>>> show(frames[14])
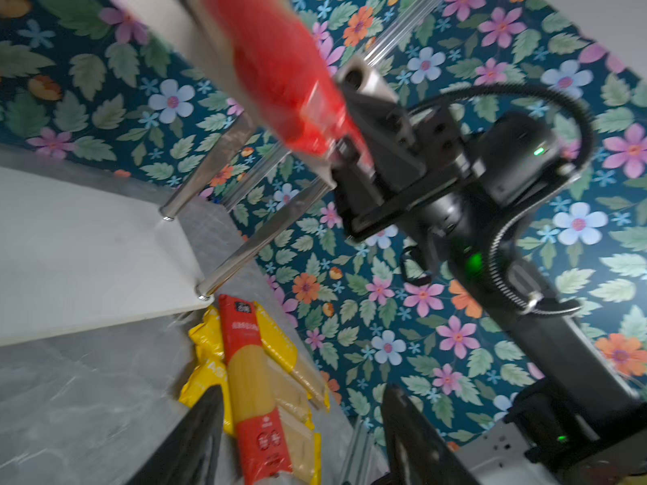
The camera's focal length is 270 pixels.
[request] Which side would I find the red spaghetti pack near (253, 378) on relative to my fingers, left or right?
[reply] left
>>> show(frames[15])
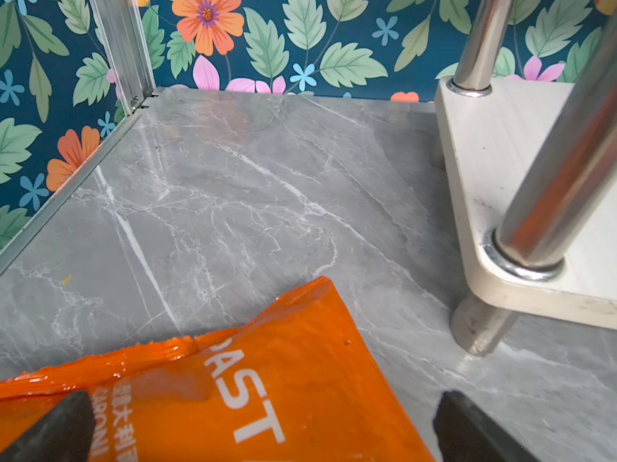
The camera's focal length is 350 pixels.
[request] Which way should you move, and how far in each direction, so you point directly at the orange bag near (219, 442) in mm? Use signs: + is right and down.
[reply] -14, 25
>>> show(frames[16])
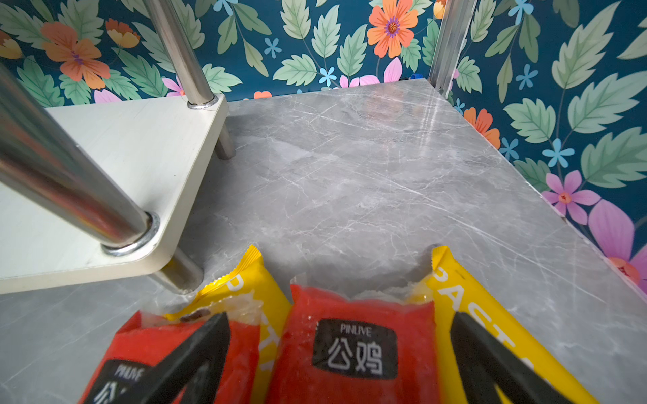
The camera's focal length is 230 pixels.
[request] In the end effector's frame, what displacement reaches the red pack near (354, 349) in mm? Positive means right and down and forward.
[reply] 9, 25, 5
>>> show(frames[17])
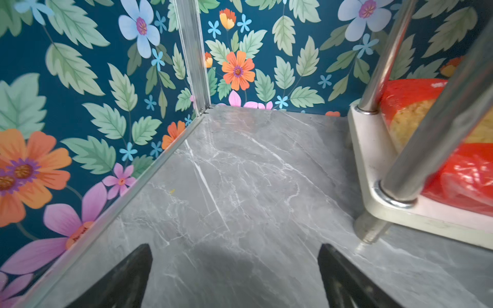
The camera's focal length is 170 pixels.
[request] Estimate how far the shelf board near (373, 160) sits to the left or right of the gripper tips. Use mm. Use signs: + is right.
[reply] 148
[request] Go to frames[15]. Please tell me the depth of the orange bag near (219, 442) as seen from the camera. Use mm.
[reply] 113
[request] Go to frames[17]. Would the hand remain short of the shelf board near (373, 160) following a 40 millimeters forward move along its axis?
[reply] Yes.
